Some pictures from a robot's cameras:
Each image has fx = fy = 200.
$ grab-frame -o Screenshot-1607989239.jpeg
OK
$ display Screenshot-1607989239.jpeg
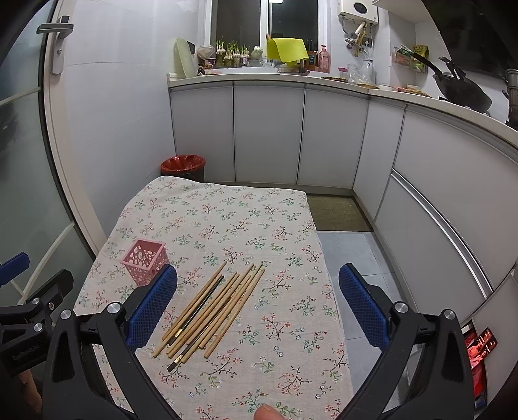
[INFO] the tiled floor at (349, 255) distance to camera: 35.3 inches
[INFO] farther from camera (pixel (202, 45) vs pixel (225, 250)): Pixel (202, 45)
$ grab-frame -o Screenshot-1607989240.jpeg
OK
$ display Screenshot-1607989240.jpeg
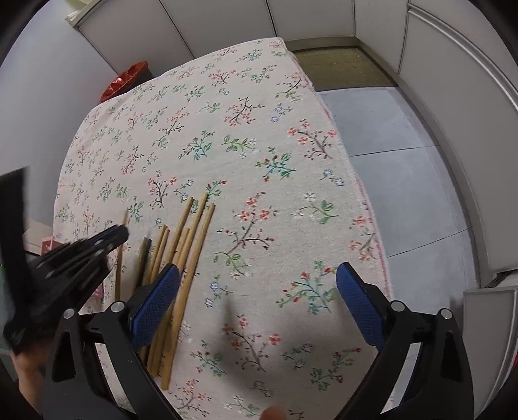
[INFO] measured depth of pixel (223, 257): 7.4 inches
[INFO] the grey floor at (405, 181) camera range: 18.1 inches
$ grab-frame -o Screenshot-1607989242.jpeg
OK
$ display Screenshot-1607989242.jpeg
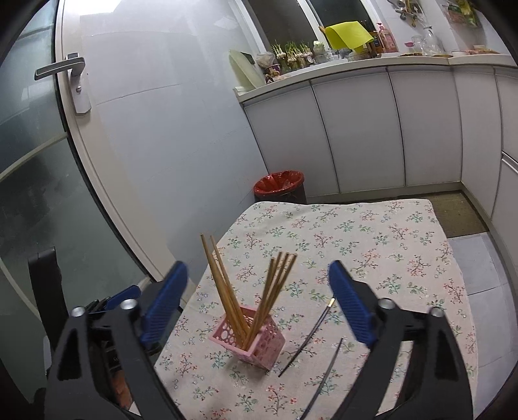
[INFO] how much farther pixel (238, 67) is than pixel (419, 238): 23.8 inches
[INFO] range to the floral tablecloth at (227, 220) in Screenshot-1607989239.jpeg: 23.4 inches
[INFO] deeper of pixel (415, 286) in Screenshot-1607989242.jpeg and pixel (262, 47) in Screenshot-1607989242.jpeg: Pixel (262, 47) in Screenshot-1607989242.jpeg
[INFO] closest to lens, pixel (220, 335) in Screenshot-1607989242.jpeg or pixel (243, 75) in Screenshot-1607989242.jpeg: Pixel (220, 335) in Screenshot-1607989242.jpeg
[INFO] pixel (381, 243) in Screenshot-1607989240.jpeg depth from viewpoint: 6.1 inches
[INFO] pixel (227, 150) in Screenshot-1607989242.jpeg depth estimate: 35.0 inches
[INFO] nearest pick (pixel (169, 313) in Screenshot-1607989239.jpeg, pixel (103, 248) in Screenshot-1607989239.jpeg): Pixel (169, 313) in Screenshot-1607989239.jpeg
